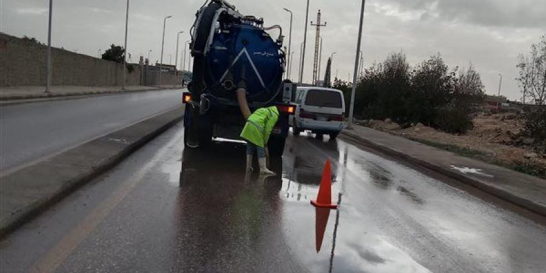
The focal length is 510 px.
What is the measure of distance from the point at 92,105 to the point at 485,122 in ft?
104

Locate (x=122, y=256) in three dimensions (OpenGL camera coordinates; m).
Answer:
(-1.42, -1.13, -4.80)

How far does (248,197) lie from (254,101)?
15.9 ft

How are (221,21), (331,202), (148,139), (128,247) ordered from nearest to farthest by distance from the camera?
(128,247), (331,202), (221,21), (148,139)

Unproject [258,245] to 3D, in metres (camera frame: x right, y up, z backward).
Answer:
(-0.16, -1.17, -5.47)

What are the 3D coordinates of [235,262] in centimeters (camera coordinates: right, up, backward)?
(-36, -120, -488)

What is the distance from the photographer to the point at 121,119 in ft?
63.6

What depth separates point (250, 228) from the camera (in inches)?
241

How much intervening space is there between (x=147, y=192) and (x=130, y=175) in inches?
58.3

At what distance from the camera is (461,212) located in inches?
327

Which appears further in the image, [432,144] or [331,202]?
[432,144]

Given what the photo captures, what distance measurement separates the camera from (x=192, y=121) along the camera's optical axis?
1243 cm

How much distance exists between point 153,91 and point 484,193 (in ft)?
190

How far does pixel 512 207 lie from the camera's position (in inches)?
361

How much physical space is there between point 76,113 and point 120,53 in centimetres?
5567

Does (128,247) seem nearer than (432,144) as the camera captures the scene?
Yes

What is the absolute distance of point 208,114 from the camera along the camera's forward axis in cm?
1209

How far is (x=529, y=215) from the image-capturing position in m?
8.63

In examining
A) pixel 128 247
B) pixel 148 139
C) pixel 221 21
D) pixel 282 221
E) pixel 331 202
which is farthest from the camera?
pixel 148 139

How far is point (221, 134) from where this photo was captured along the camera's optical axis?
12.1 m

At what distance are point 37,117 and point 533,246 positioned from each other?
15.9 m

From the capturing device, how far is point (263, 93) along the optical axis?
12.4 m

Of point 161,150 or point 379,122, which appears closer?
point 161,150
